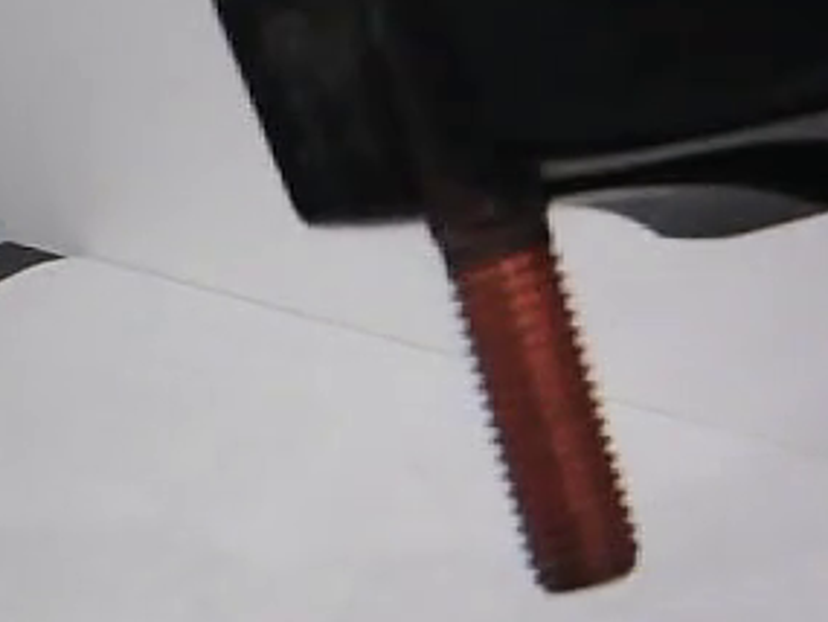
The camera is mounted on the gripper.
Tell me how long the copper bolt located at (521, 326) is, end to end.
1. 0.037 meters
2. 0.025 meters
2. 0.025 meters
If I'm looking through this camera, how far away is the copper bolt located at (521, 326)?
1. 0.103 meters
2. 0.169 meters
1. 0.103 meters
